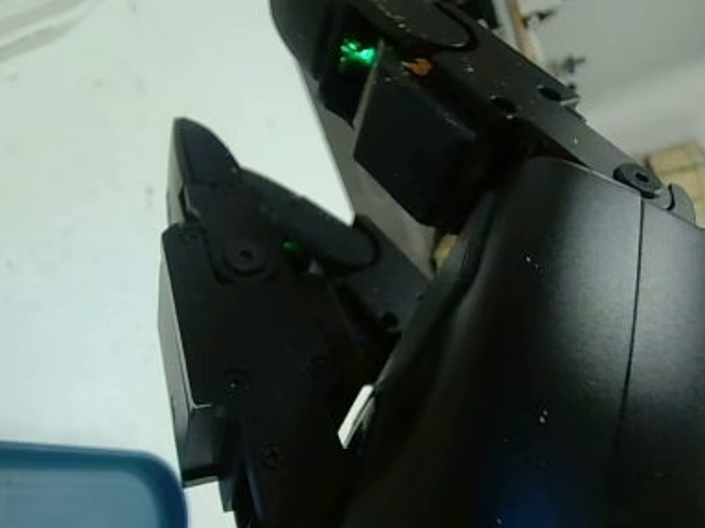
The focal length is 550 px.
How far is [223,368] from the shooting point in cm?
7.9

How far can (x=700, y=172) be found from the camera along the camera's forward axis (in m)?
2.587

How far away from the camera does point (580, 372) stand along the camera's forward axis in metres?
0.063

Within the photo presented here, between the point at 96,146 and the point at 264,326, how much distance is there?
236 mm

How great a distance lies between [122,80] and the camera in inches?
12.00

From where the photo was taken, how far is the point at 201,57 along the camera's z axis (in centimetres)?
37.0

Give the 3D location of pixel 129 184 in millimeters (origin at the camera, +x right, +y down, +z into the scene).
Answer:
(-117, -41, 292)

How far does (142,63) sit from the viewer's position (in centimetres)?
32.1

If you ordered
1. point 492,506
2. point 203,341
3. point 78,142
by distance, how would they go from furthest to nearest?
point 78,142 > point 203,341 > point 492,506

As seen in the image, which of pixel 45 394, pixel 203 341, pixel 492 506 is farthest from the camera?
pixel 45 394

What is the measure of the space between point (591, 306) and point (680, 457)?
0.019 metres

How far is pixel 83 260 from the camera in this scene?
256mm

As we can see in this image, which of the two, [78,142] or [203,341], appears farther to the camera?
[78,142]

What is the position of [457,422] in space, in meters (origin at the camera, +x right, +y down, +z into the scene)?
(0.012, 0.018, 0.061)

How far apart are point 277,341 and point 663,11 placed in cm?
320.2

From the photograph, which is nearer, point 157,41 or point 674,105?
point 157,41

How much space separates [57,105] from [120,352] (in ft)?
0.395

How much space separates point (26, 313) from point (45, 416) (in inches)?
1.69

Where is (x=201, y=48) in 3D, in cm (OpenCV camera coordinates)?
(-10.0, -14.3, 37.3)

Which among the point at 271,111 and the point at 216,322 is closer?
the point at 216,322

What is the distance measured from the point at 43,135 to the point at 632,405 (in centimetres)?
26.9

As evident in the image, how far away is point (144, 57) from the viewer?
324 mm

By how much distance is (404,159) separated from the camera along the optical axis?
0.096m
